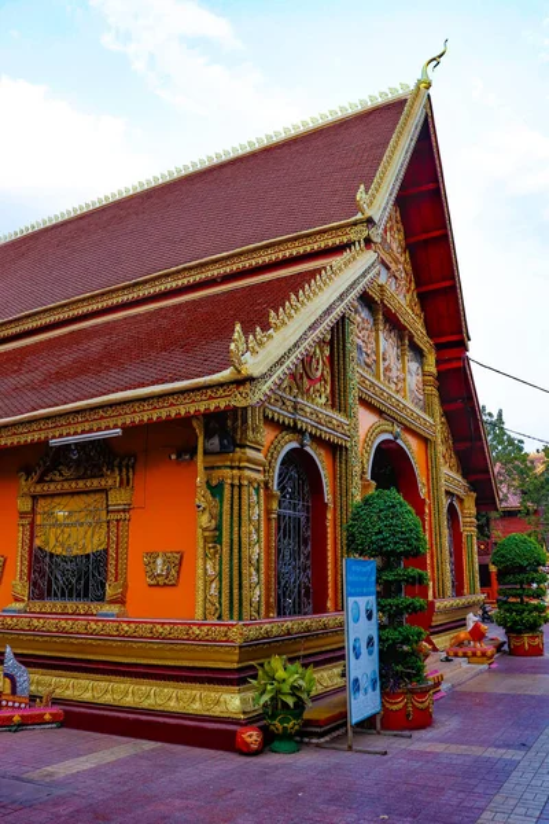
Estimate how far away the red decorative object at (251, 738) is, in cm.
637.5
